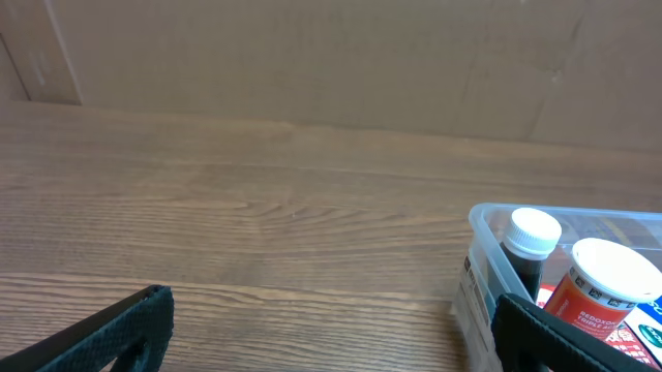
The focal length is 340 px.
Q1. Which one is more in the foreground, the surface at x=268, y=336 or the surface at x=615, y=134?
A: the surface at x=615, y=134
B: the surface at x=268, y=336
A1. B

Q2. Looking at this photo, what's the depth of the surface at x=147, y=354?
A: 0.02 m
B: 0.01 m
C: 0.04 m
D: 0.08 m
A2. D

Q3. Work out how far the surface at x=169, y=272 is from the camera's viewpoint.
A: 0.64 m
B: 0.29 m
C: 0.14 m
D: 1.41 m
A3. B

